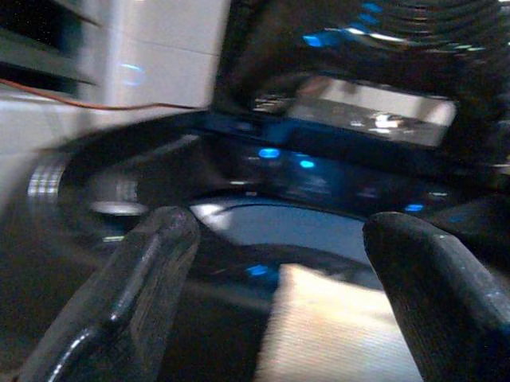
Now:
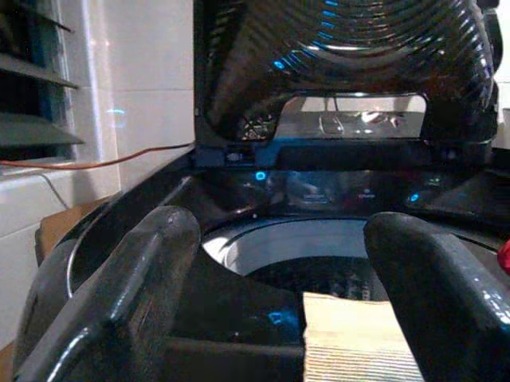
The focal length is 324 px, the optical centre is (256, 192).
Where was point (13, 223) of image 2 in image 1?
[5, 144]
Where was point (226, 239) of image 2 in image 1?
[218, 207]
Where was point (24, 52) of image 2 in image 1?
out of view
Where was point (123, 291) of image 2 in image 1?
on the gripper
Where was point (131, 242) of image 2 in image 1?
on the gripper
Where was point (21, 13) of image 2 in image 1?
out of view
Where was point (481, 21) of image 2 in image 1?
out of view
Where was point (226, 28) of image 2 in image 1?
out of view
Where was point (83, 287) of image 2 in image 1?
on the gripper
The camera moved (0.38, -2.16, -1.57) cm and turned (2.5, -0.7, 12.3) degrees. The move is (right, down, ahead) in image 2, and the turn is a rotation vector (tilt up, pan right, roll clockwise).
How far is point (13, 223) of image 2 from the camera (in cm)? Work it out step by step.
In image 1: (5, 144)
Lens distortion: small
With the camera's turn undone = (5, 144) rotated by (-2.5, 0.7, -12.3) degrees = (9, 212)
Shift in y = 212 - 223 = -11 px
Pixels from centre = 212 - 192 = 20 px
Depth = (focal length * move down - pixels from centre * move ahead) / shift = (324 * (-2.16) - 20 * (-1.57)) / (-11) = (-699.84 - (-31.4)) / (-11) = -668.44 / (-11) = 60.8 cm
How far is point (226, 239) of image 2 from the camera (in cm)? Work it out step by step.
In image 1: (218, 207)
Lens distortion: small
With the camera's turn undone = (218, 207) rotated by (-2.5, 0.7, -12.3) degrees = (227, 228)
Shift in y = 228 - 239 = -11 px
Pixels from centre = 228 - 192 = 36 px
Depth = (focal length * move down - pixels from centre * move ahead) / shift = (324 * (-2.16) - 36 * (-1.57)) / (-11) = (-699.84 - (-56.52)) / (-11) = -643.32 / (-11) = 58.5 cm
